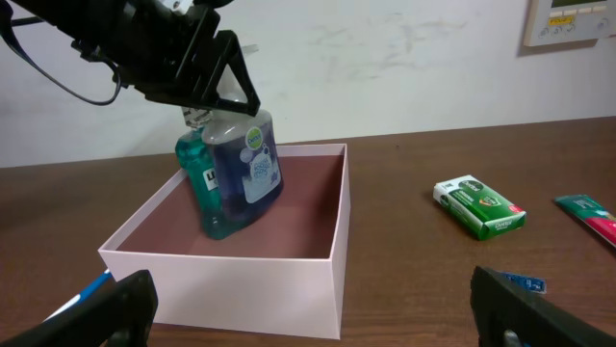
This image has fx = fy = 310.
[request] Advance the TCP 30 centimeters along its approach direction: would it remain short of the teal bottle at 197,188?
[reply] No
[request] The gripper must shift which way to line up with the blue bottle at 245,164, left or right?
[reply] Left
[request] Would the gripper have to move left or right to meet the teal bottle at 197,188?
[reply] Left
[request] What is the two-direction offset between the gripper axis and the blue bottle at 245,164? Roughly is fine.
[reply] Left 6 centimeters / down 5 centimeters
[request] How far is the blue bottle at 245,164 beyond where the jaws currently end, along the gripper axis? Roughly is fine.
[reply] 22 centimeters
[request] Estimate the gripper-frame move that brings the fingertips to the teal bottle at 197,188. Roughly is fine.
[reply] Left 13 centimeters / down 9 centimeters / forward 25 centimeters
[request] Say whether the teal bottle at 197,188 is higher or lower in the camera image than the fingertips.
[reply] Higher
